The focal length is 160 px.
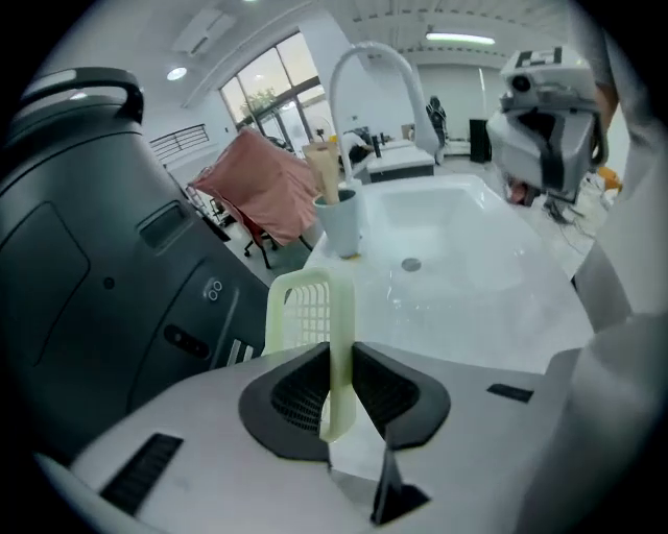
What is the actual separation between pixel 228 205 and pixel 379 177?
89.0cm

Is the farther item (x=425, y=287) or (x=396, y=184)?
(x=396, y=184)

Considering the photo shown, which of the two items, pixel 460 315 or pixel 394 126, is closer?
pixel 460 315

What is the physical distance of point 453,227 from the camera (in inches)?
17.88

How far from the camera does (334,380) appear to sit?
97 mm

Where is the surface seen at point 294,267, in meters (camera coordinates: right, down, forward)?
(-0.329, 0.004, 1.239)

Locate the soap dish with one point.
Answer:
[309,312]

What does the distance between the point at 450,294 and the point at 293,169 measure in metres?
0.847

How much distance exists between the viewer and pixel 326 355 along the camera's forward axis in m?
0.098

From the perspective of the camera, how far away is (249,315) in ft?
1.157

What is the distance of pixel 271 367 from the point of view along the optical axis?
0.064 m

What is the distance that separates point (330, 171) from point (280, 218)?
0.687m

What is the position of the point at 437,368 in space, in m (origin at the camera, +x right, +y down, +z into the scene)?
(0.051, 0.052, 0.063)

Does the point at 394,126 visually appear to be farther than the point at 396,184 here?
Yes

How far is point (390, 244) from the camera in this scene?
1.716ft

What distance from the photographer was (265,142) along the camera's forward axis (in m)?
0.535

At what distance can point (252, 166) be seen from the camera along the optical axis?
1.927 ft

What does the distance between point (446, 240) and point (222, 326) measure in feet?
2.169
